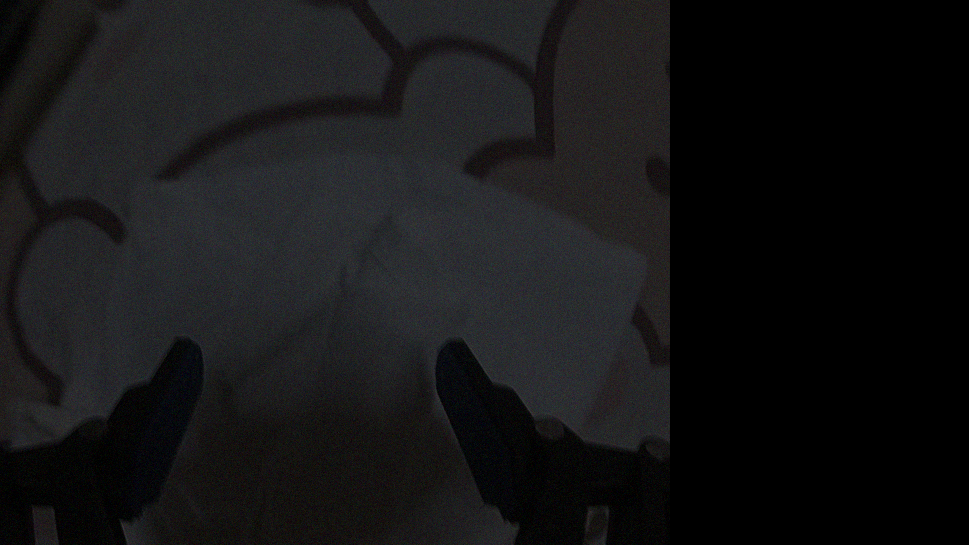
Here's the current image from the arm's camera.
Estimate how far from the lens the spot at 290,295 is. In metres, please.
0.190 meters
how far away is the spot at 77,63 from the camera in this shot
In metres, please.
0.207 meters
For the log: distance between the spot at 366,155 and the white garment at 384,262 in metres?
0.053 meters
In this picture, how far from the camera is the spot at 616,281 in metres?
0.180 meters
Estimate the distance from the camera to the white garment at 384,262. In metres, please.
0.185 meters
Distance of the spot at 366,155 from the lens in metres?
0.194 meters
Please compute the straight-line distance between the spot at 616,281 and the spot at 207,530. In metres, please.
0.247 meters
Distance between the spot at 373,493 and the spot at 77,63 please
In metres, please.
0.304 meters
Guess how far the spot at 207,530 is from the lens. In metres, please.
0.177 meters
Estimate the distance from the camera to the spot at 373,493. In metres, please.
0.168 meters
